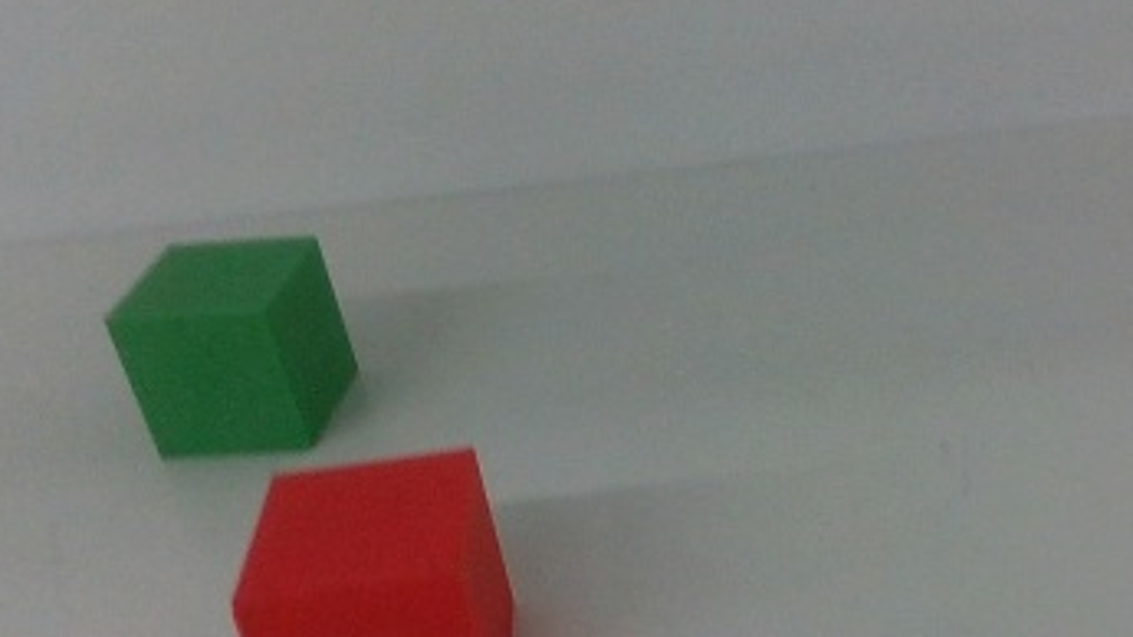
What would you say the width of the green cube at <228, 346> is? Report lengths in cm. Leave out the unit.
7.2
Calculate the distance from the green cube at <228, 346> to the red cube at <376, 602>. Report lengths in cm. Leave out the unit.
16.1
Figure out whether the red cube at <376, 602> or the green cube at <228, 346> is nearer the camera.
red cube
